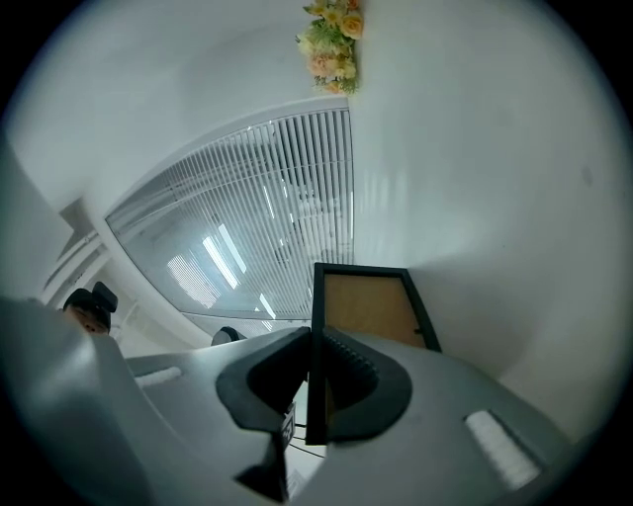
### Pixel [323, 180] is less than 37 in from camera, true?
yes

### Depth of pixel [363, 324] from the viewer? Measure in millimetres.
approx. 117 mm

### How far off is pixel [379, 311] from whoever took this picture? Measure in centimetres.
approx. 12.2 cm

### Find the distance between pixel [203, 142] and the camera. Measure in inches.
approx. 15.2 in

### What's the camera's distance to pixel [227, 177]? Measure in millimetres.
approx. 468 mm

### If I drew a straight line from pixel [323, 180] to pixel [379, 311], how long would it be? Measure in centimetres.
approx. 44.9 cm

